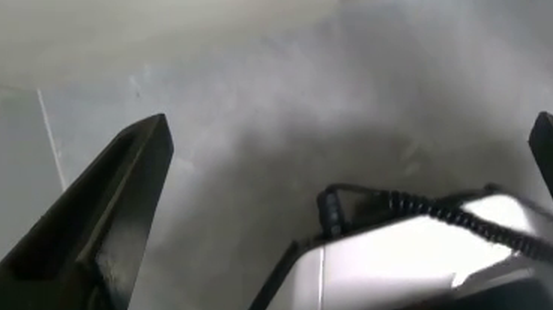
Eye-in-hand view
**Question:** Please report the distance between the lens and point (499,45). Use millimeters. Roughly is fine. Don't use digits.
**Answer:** Seven hundred twenty-five millimetres

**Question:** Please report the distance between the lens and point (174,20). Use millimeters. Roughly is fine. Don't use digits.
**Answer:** Five hundred twenty-one millimetres

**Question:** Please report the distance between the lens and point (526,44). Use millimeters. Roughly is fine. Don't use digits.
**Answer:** Seven hundred twenty-six millimetres

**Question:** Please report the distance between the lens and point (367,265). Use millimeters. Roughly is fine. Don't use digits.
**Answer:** Five hundred eight millimetres

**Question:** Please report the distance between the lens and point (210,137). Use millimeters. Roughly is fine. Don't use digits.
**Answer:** Seven hundred twenty millimetres

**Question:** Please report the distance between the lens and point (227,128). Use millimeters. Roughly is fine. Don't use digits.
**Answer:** Seven hundred nineteen millimetres

